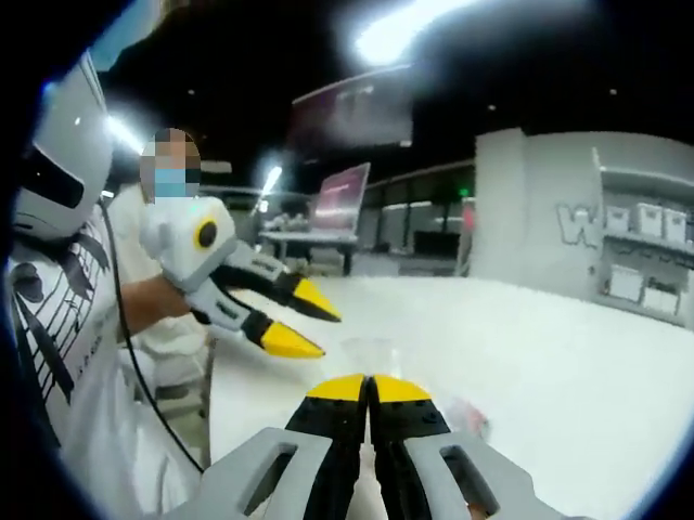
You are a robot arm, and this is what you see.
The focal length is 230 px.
The range from the camera to the spot at pixel (x=484, y=249) is 283.8 cm.
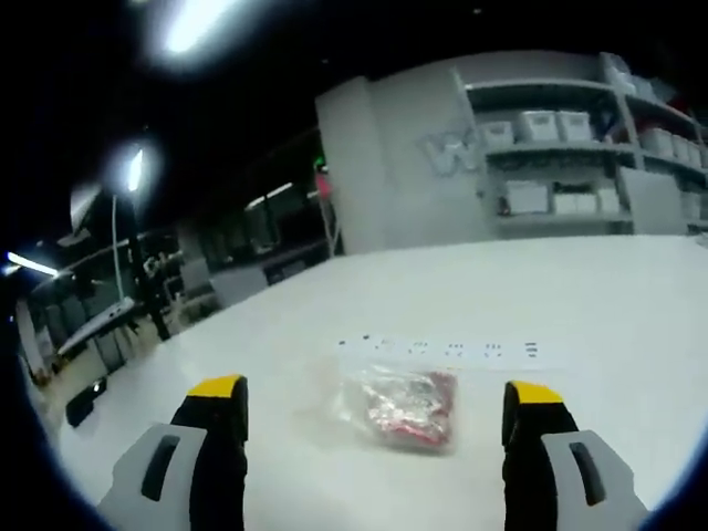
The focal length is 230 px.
The range from the camera to the spot at pixel (x=544, y=373) is 15.3 cm.
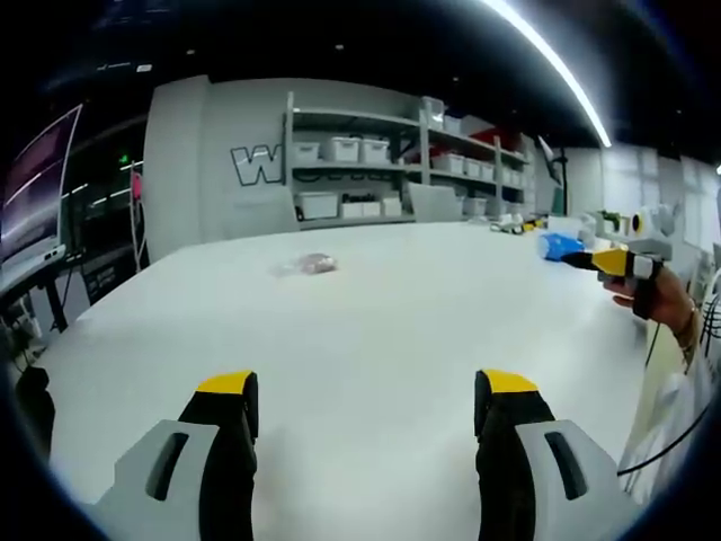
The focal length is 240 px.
The range from the camera to the spot at pixel (x=260, y=90) is 209.2 cm.
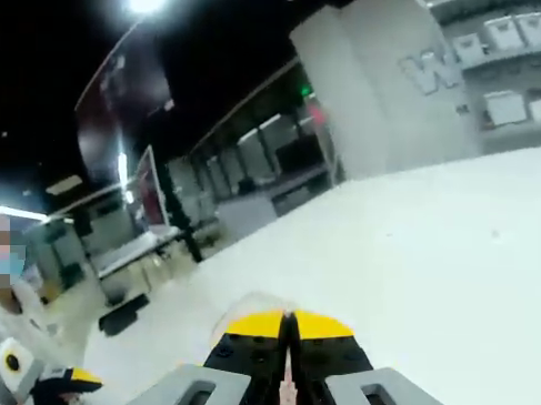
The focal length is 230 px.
The range from the camera to the spot at pixel (x=149, y=133) is 60.1 cm.
